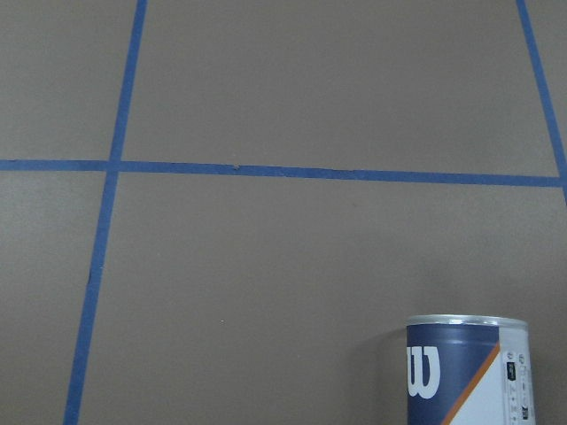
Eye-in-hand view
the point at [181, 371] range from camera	29.4 cm.
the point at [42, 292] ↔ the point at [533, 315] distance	37.3 cm.
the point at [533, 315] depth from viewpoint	31.7 cm.
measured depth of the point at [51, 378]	28.8 cm.
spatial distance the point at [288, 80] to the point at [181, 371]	25.4 cm.
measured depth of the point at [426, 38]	38.4 cm.
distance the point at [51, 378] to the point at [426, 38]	41.9 cm.
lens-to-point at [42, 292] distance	30.3 cm.
